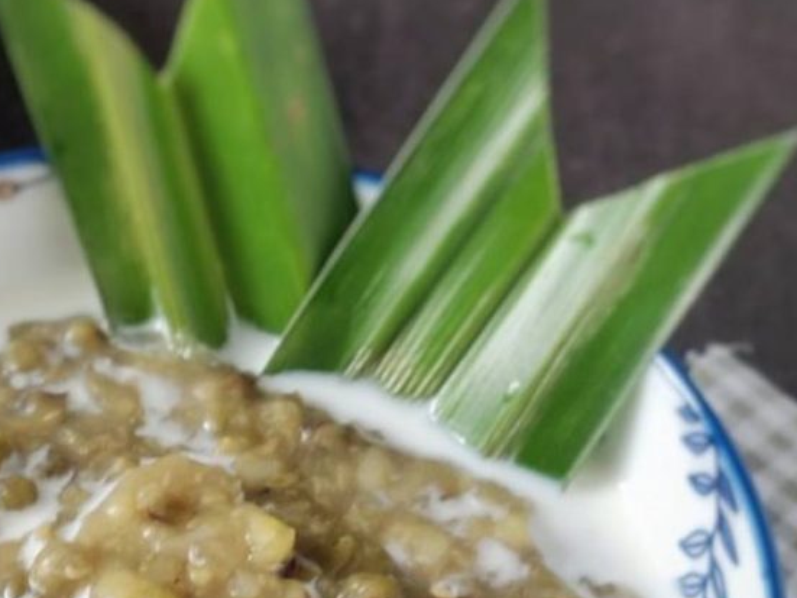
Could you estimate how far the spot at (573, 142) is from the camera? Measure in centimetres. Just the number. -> 47.2
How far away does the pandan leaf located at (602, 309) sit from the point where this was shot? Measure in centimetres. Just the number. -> 36.9
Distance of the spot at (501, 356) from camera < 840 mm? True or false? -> true
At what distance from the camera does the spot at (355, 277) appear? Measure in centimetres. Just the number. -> 37.9
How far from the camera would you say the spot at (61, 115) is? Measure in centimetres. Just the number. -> 38.2
